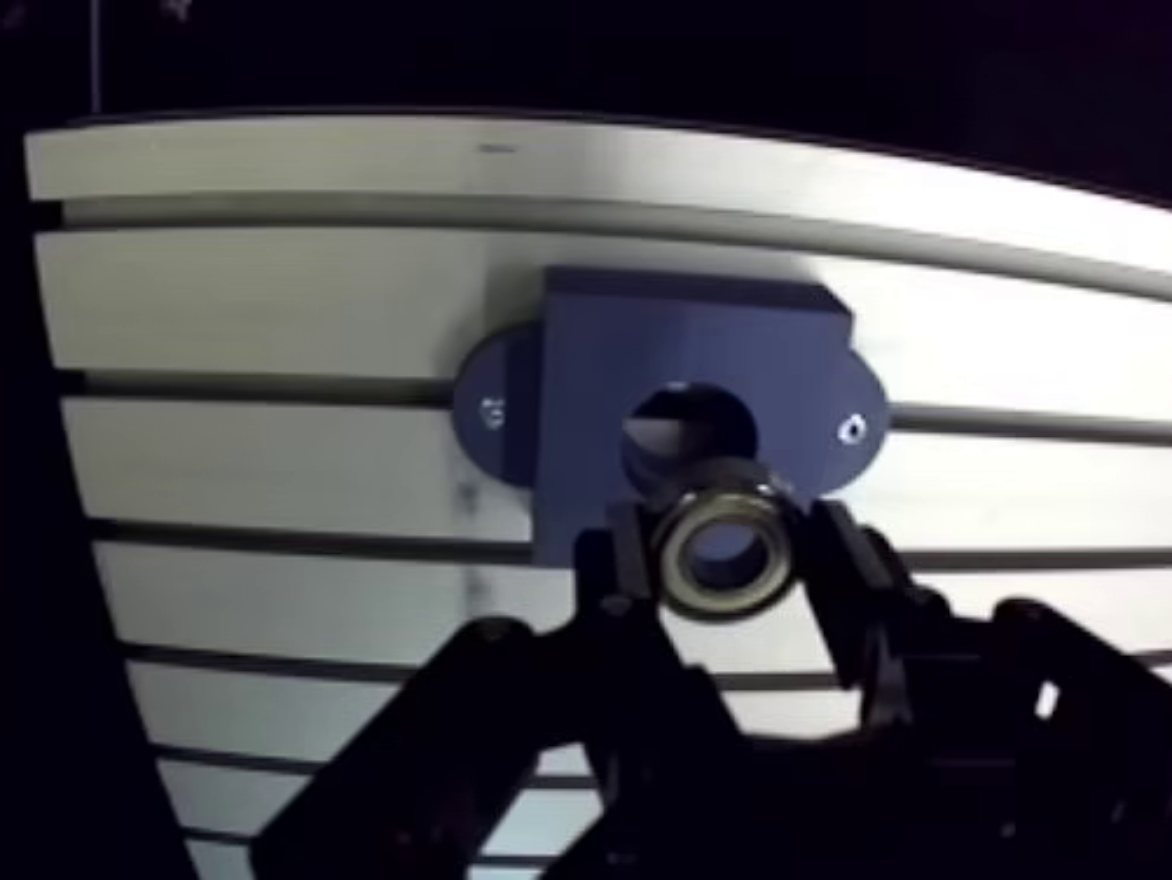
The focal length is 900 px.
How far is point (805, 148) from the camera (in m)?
0.213
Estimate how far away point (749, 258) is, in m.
0.226
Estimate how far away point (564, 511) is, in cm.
22.8
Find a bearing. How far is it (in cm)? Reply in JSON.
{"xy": [724, 548], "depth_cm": 18.2}
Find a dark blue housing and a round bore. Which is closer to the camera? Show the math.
Dark blue housing: pixel (590, 375), depth ≈ 21.2 cm
Round bore: pixel (691, 427), depth ≈ 23.8 cm
Depths: 21.2 < 23.8
Answer: dark blue housing
